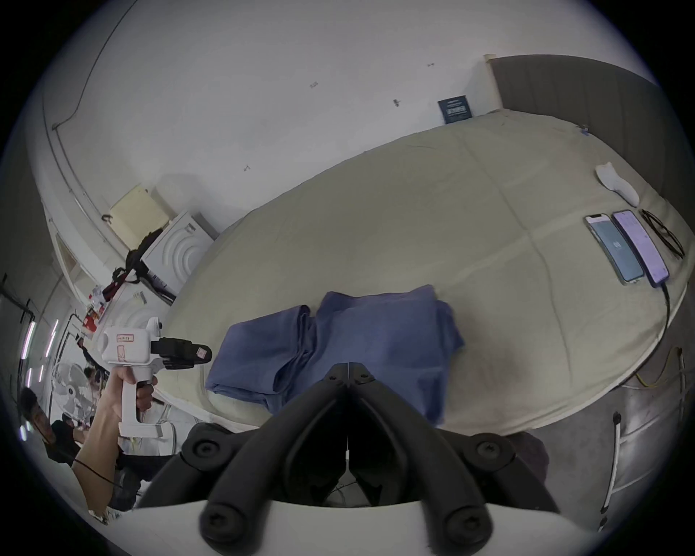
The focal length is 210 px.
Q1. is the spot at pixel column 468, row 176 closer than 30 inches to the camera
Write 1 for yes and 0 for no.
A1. 1

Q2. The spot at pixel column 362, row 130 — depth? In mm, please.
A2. 935 millimetres

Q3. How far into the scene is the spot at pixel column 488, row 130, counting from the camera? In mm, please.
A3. 496 millimetres

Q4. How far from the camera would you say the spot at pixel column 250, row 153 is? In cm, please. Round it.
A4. 104 centimetres

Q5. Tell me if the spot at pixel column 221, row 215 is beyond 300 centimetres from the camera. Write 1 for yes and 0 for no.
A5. 0

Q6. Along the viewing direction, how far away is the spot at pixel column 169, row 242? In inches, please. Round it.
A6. 41 inches

